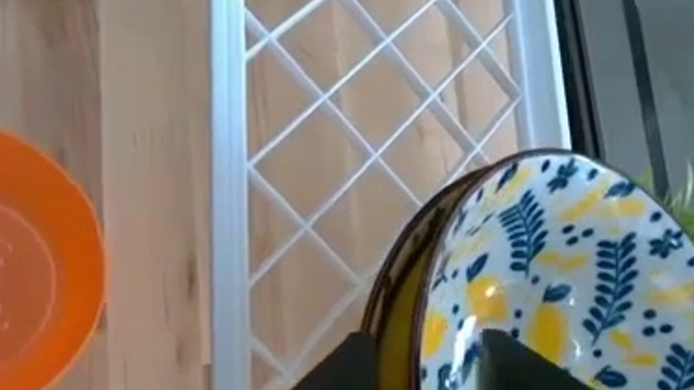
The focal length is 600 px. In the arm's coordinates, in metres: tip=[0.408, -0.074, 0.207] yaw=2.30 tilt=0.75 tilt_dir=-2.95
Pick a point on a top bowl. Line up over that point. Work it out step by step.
Top bowl: pixel (605, 325)
Spot straight below the gripper: (434, 353)
Offset right in the picture ≈ 0.078 m
Offset up in the picture ≈ 0.015 m
Picture right, in the arm's axes = (cos(yaw), sin(yaw)) = (cos(2.30), sin(2.30)) = (-0.666, 0.746)
Picture up, in the arm's axes = (-sin(yaw), cos(yaw)) = (-0.746, -0.666)
Move = offset right × picture right + offset up × picture up = 0.078 × (-0.666, 0.746) + 0.015 × (-0.746, -0.666) = (-0.063, 0.048) m
New position = tip + move = (0.408, -0.074) + (-0.063, 0.048) = (0.345, -0.026) m
Distance to move = √((-0.063)² + 0.048²) = 0.079 m
Already lined up (within 0.02 m)? 0.079 ≥ 0.02, so no
